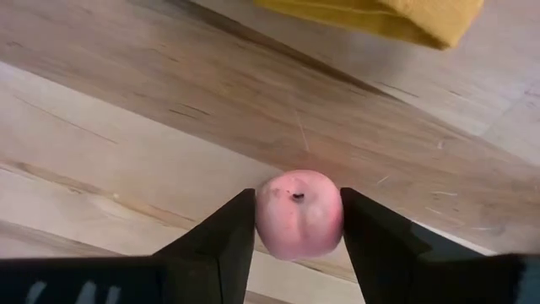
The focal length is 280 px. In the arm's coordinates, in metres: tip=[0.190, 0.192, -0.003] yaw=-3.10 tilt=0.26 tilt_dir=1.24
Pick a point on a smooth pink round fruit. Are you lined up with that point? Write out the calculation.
Smooth pink round fruit: pixel (299, 219)
Spot straight below the gripper: (301, 199)
Gap right in the image ≈ -0.002 m
Gap up in the image ≈ 0.008 m (as if seen from straight overhead; perspective puts the point's pixel below the landing spot)
Image right, in the arm's axes = (cos(yaw), sin(yaw)) = (cos(-3.10), sin(-3.10)) = (-0.999, -0.042)
Image up, in the arm's axes = (-sin(yaw), cos(yaw)) = (0.042, -0.999)
Move = gap right * image right + gap up * image up = -0.002 * (-0.999, -0.042) + 0.008 * (0.042, -0.999) = (0.002, -0.008) m
Goal = tip + move = (0.190, 0.192) + (0.002, -0.008) = (0.192, 0.184) m
Distance to move = sqrt(0.002^2 + (-0.008)^2) = 0.008 m
Lined up (within 0.02 m)? 0.008 < 0.02, so yes
